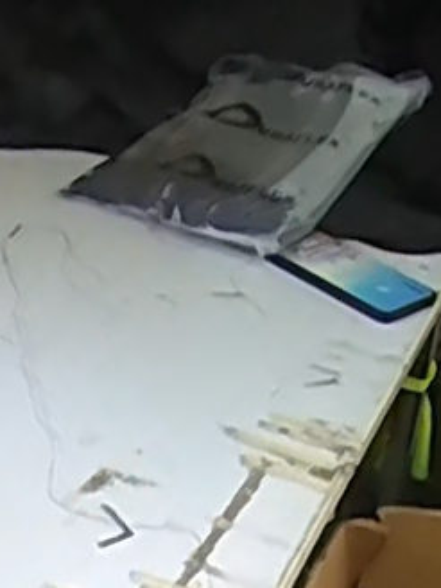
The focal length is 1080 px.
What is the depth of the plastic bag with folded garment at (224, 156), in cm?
116.9
